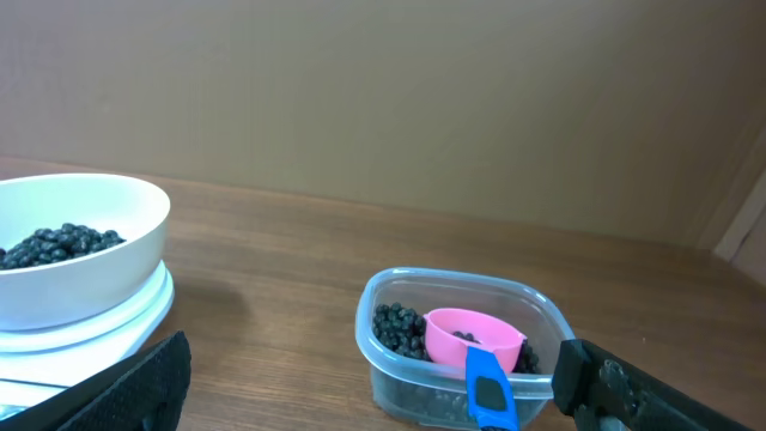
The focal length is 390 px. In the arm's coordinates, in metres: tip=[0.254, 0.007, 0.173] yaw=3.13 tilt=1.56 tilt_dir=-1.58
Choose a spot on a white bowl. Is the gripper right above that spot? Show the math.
White bowl: pixel (54, 293)
Where the gripper would land: below the image
Gap right in the image ≈ -0.202 m
Gap up in the image ≈ 0.131 m
Image right, in the arm's axes = (cos(yaw), sin(yaw)) = (cos(3.13), sin(3.13)) = (-1.000, 0.012)
Image up, in the arm's axes = (-sin(yaw), cos(yaw)) = (-0.012, -1.000)
Move = gap right · image right + gap up · image up = -0.202 · (-1.000, 0.012) + 0.131 · (-0.012, -1.000) = (0.200, -0.133) m
Goal = tip + move = (0.254, 0.007) + (0.200, -0.133) = (0.454, -0.126) m
Distance to move = √(0.200² + (-0.133)²) = 0.240 m
Lined up (within 0.02 m)? 0.240 ≥ 0.02, so no
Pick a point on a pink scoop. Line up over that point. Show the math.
Pink scoop: pixel (482, 327)
Where the gripper would land: below the image
Gap right in the image ≈ 0.104 m
Gap up in the image ≈ 0.186 m
Image right, in the arm's axes = (cos(yaw), sin(yaw)) = (cos(3.13), sin(3.13)) = (-1.000, 0.012)
Image up, in the arm's axes = (-sin(yaw), cos(yaw)) = (-0.012, -1.000)
Move = gap right · image right + gap up · image up = 0.104 · (-1.000, 0.012) + 0.186 · (-0.012, -1.000) = (-0.106, -0.185) m
Goal = tip + move = (0.254, 0.007) + (-0.106, -0.185) = (0.148, -0.178) m
Distance to move = √((-0.106)² + (-0.185)²) = 0.213 m
Already lined up (within 0.02 m)? 0.213 ≥ 0.02, so no
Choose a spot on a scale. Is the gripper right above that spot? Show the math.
Scale: pixel (52, 357)
Where the gripper would land: below the image
Gap right in the image ≈ -0.214 m
Gap up in the image ≈ 0.129 m
Image right, in the arm's axes = (cos(yaw), sin(yaw)) = (cos(3.13), sin(3.13)) = (-1.000, 0.012)
Image up, in the arm's axes = (-sin(yaw), cos(yaw)) = (-0.012, -1.000)
Move = gap right · image right + gap up · image up = -0.214 · (-1.000, 0.012) + 0.129 · (-0.012, -1.000) = (0.212, -0.132) m
Goal = tip + move = (0.254, 0.007) + (0.212, -0.132) = (0.466, -0.125) m
Distance to move = √(0.212² + (-0.132)²) = 0.250 m
Lined up (within 0.02 m)? 0.250 ≥ 0.02, so no
